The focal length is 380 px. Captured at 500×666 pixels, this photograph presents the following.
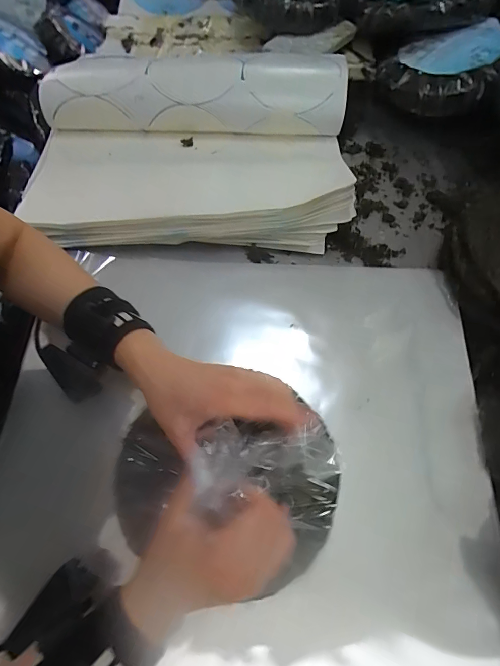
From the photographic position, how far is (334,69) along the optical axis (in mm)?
523

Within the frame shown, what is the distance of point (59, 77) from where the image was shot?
20.84 inches

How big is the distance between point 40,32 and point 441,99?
782mm

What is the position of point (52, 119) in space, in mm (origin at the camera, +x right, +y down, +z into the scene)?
(-282, -305, 535)

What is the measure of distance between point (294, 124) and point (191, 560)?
527 mm

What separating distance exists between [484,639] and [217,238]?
1.594ft

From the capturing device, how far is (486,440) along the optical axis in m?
0.378

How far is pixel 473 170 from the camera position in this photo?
52.9 centimetres

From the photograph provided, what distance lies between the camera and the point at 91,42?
2.609ft

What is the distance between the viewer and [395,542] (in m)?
0.363

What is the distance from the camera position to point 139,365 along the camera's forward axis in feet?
1.109

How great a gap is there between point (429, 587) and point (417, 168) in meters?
0.534

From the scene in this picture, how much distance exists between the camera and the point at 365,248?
494 millimetres

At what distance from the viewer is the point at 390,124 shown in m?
0.602

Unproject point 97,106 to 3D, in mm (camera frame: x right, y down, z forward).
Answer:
(-213, -317, 524)

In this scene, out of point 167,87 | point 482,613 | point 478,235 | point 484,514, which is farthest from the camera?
point 167,87

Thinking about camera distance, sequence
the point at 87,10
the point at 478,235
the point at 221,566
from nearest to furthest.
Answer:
1. the point at 221,566
2. the point at 478,235
3. the point at 87,10

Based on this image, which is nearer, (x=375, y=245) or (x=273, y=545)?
(x=273, y=545)

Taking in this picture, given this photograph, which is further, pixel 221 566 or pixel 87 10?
pixel 87 10

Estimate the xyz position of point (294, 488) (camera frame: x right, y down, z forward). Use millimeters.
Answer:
(40, 140, 337)

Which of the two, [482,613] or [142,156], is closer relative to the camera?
[482,613]

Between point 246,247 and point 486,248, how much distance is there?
0.285 meters

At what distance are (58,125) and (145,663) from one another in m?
0.646
